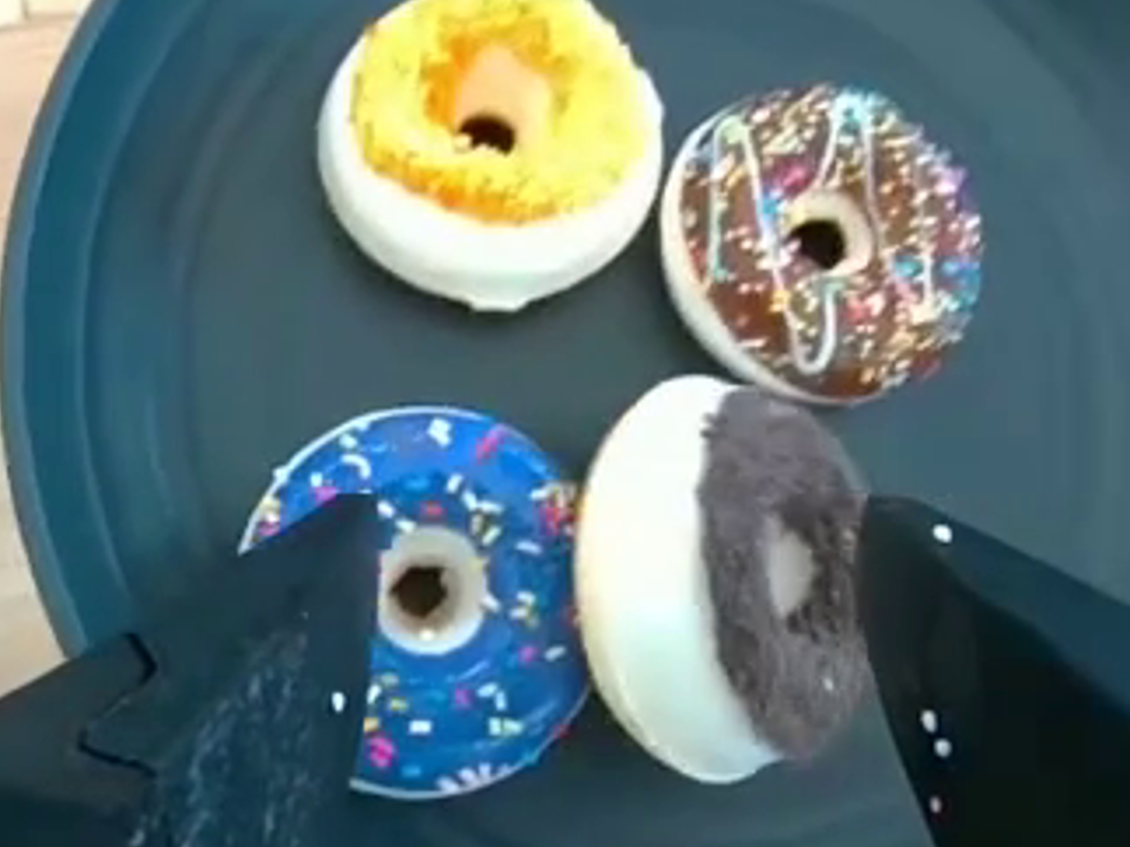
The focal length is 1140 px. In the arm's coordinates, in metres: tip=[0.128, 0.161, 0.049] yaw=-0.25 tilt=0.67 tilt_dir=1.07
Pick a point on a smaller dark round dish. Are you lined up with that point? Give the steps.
Smaller dark round dish: at (197, 236)
Where the gripper would land if it went straight down: (530, 576)
Error right in the image: about -0.043 m
Error up in the image: about 0.047 m
Image right, in the arm's axes = (cos(yaw), sin(yaw)) = (cos(-0.25), sin(-0.25)) = (0.969, -0.247)
Image up, in the arm's axes = (-sin(yaw), cos(yaw)) = (0.247, 0.969)
Move = error right * image right + error up * image up = -0.043 * (0.969, -0.247) + 0.047 * (0.247, 0.969) = (-0.030, 0.056) m
Goal = tip + move = (0.128, 0.161) + (-0.030, 0.056) = (0.098, 0.217) m
Length of the move = sqrt((-0.030)^2 + 0.056^2) = 0.064 m
Lined up (within 0.02 m)? 0.064 >= 0.02, so no
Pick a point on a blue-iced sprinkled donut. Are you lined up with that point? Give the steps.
Blue-iced sprinkled donut: at (421, 582)
Where the gripper would land if it went straight down: (530, 576)
Error right in the image: about -0.012 m
Error up in the image: about -0.001 m
Image right, in the arm's axes = (cos(yaw), sin(yaw)) = (cos(-0.25), sin(-0.25)) = (0.969, -0.247)
Image up, in the arm's axes = (-sin(yaw), cos(yaw)) = (0.247, 0.969)
Move = error right * image right + error up * image up = -0.012 * (0.969, -0.247) + (-0.001) * (0.247, 0.969) = (-0.012, 0.002) m
Goal = tip + move = (0.128, 0.161) + (-0.012, 0.002) = (0.116, 0.163) m
Length of the move = sqrt((-0.012)^2 + 0.002^2) = 0.012 m
Lined up (within 0.02 m)? 0.012 < 0.02, so yes
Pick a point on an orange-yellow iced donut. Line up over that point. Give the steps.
Orange-yellow iced donut: at (491, 110)
Where the gripper would land if it went straight down: (530, 576)
Error right in the image: about -0.003 m
Error up in the image: about 0.066 m
Image right, in the arm's axes = (cos(yaw), sin(yaw)) = (cos(-0.25), sin(-0.25)) = (0.969, -0.247)
Image up, in the arm's axes = (-sin(yaw), cos(yaw)) = (0.247, 0.969)
Move = error right * image right + error up * image up = -0.003 * (0.969, -0.247) + 0.066 * (0.247, 0.969) = (0.013, 0.065) m
Goal = tip + move = (0.128, 0.161) + (0.013, 0.065) = (0.141, 0.226) m
Length of the move = sqrt(0.013^2 + 0.065^2) = 0.066 m
Lined up already (within 0.02 m)? 0.066 >= 0.02, so no
